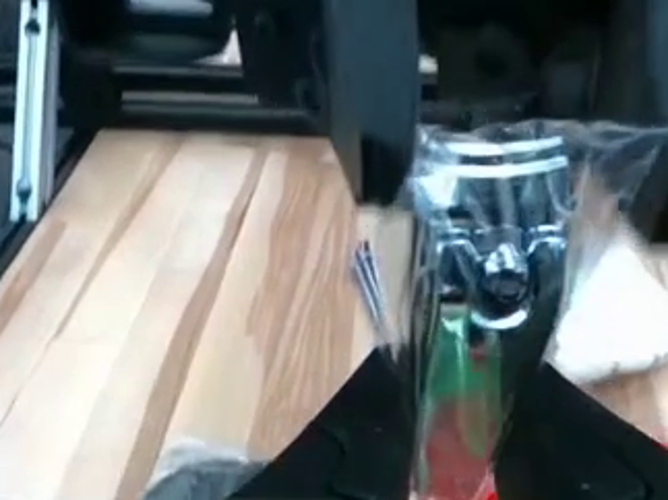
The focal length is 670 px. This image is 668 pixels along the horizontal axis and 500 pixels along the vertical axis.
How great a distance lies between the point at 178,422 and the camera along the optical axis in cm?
35.9

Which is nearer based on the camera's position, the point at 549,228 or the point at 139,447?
the point at 549,228

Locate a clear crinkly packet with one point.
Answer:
(501, 234)

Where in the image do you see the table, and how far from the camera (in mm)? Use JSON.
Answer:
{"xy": [201, 294], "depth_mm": 422}

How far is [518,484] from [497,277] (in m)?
0.03

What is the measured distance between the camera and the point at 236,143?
0.53 metres

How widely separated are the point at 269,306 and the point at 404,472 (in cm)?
34.6

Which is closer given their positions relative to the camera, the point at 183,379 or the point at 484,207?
the point at 484,207

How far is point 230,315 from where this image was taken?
409 mm

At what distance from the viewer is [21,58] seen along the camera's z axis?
0.48m

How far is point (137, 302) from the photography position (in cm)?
42.2

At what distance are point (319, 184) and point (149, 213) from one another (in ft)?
0.39

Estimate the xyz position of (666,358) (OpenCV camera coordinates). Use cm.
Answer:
(18.3, 5.9, 35.4)

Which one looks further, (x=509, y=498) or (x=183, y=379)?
(x=183, y=379)

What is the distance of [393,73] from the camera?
0.248 ft

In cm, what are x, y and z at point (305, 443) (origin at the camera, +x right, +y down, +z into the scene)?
(-0.3, 2.1, 7.2)

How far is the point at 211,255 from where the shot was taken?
447 mm

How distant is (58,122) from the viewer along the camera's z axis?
552mm
